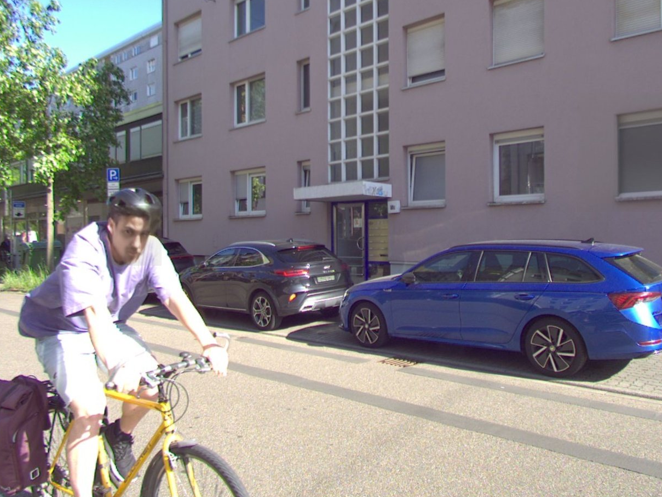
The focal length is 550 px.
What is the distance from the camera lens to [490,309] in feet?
21.1

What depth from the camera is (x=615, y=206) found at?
9.44 meters

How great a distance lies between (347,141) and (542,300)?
352 inches

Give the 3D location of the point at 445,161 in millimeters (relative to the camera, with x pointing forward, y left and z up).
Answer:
(11860, -2541, 1854)

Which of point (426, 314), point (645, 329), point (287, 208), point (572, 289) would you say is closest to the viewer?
point (645, 329)

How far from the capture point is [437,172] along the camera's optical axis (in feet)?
40.8

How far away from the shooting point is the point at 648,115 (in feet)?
30.2

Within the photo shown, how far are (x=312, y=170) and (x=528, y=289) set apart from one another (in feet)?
30.8

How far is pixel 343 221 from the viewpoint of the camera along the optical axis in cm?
1503

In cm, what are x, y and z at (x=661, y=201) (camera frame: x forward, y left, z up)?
(893, -556, 77)

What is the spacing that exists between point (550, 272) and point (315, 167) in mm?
9502

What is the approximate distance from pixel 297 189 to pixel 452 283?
9117mm

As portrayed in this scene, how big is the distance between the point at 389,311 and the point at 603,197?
16.3 ft

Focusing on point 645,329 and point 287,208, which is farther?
point 287,208

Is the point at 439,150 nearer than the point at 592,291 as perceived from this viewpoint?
No

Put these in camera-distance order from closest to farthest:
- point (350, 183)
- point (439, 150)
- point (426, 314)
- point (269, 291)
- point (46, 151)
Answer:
1. point (426, 314)
2. point (269, 291)
3. point (439, 150)
4. point (350, 183)
5. point (46, 151)

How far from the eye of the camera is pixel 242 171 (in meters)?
17.2

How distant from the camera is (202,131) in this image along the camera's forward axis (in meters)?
18.5

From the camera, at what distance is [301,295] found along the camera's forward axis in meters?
9.19

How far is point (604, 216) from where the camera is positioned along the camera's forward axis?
31.5ft

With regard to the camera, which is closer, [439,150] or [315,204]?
[439,150]

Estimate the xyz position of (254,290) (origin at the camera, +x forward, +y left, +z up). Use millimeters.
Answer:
(9555, 1314, -697)

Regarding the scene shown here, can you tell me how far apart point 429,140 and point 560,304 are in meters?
6.96
